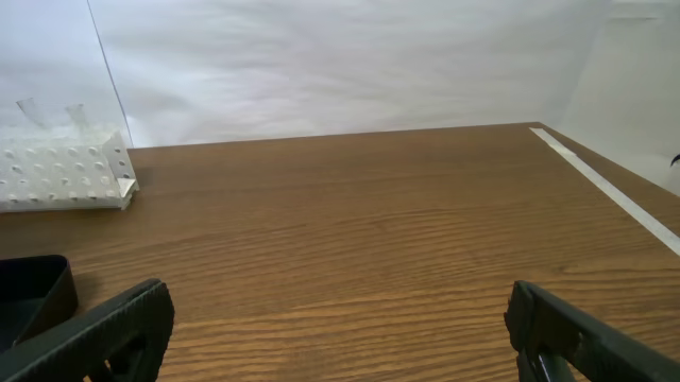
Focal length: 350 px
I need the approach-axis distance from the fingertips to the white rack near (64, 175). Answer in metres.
Roughly 0.259 m

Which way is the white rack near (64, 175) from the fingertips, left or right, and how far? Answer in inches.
Left: 13.4 in

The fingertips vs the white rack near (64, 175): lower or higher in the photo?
Lower

